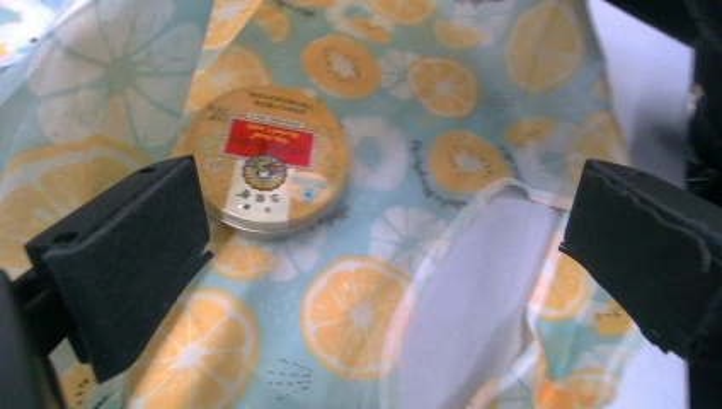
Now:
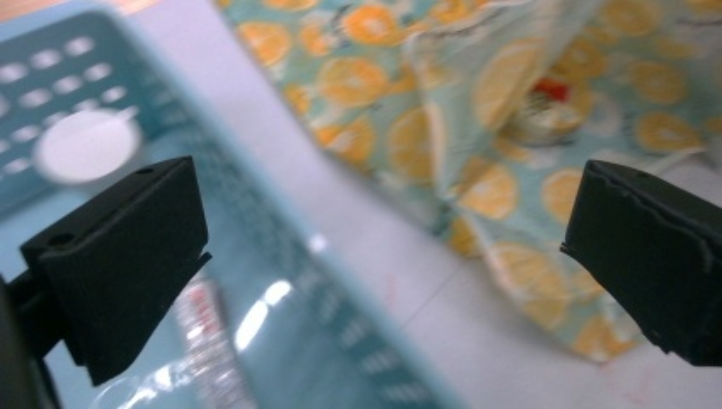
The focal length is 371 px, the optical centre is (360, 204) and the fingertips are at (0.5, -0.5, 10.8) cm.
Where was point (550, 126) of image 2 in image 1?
[285, 218]
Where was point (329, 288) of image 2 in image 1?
out of view
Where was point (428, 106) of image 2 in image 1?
out of view
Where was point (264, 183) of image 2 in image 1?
out of view
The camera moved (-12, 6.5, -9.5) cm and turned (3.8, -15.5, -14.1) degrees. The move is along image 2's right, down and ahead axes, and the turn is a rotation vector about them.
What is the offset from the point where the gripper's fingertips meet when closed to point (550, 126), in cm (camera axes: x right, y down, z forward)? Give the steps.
Same point in image 1: (285, 218)
Lens distortion: small
Corrected for the turn = (285, 218) rotated by (-3.8, 15.5, 14.1) degrees = (381, 236)
Parallax in x = 381 - 550 = -169 px
Pixels from centre = 381 - 360 = 21 px
Depth = (focal length × move right - pixels from centre × move ahead) / parallax = (371 × (-12) - 21 × (-9.5)) / (-169) = (-4452 - (-199.5)) / (-169) = -4252.5 / (-169) = 25.2 cm
Right of the camera = (x - centre x) × depth / focal length = (550 - 360) × 25.2 / 371 = 12.9 cm
Down from the camera = (y - centre y) × depth / focal length = (126 - 204) × 25.2 / 371 = -5.3 cm
Offset = (right, down, depth) - fingertips = (12.9, -5.3, 25.2) - (0.5, -0.5, 10.8) = (12.4, -4.8, 14.4) cm
Between the fingers? no
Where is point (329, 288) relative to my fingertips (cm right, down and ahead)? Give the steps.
Same point in image 1: out of view, so can't triangulate
Depth ≈ 14.3 cm
Right of the camera = (x - centre x) × depth / focal length = (329 - 360) × 14.3 / 371 = -1.2 cm
Down from the camera = (y - centre y) × depth / focal length = (288 - 204) × 14.3 / 371 = 3.2 cm
Offset = (right, down, depth) - fingertips = (-1.2, 3.2, 14.3) - (0.5, -0.5, 10.8) = (-1.7, 3.7, 3.5) cm
Between the fingers? no
